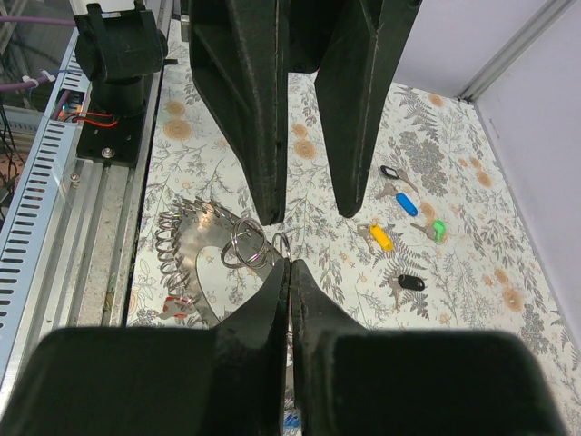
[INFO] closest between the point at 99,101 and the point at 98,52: point at 98,52
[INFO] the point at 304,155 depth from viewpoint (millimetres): 580
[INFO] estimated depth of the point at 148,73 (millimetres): 416
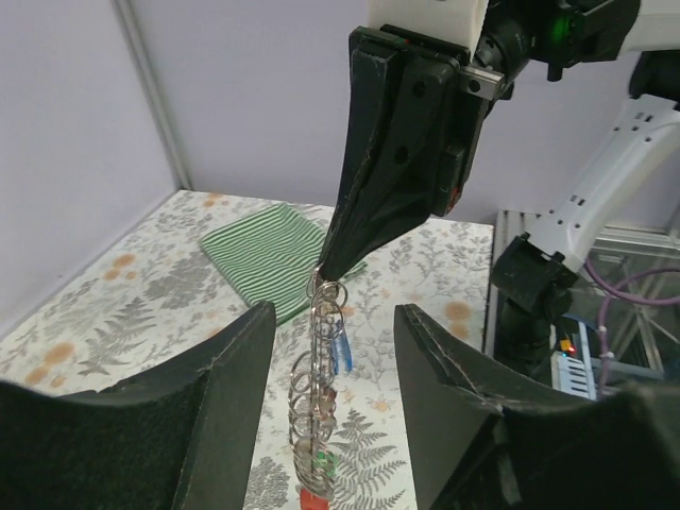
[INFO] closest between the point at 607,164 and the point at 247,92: point at 607,164
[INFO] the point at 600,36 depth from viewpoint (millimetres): 257
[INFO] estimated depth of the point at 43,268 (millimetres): 714
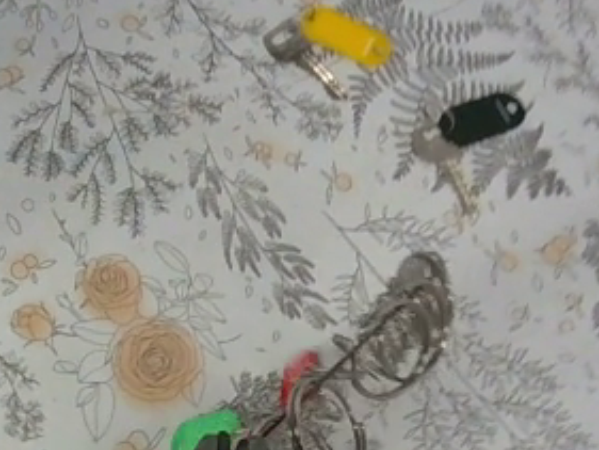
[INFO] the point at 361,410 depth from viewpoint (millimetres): 372
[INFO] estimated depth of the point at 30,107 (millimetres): 406
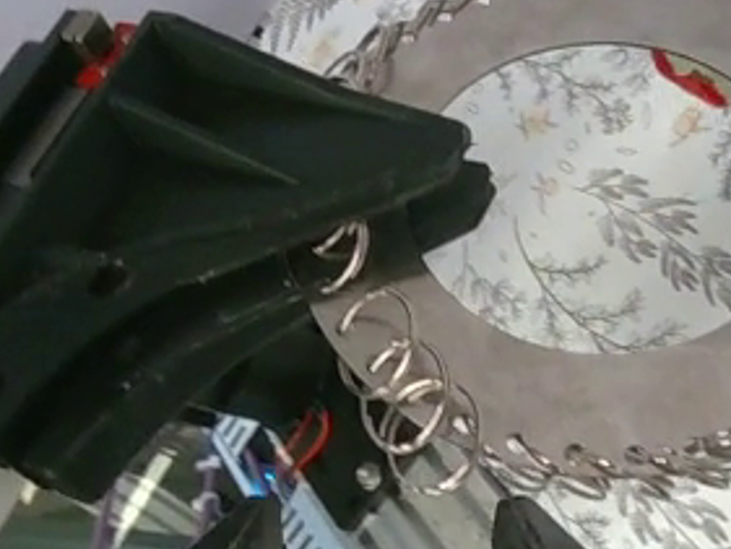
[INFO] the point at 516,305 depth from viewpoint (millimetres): 509
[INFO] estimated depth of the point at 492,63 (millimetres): 251
